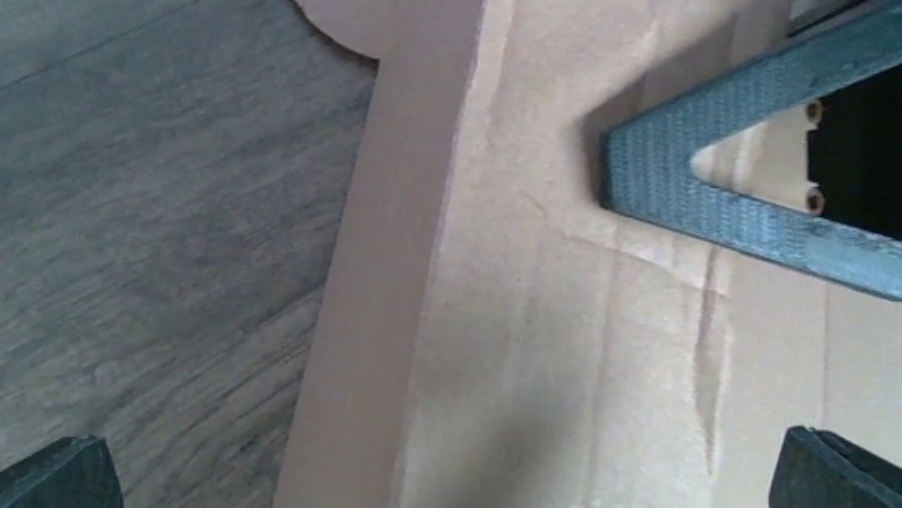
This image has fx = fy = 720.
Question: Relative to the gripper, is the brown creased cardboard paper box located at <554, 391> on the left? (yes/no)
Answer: no

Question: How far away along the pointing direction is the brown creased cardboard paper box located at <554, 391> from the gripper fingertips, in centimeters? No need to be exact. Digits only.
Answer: 3

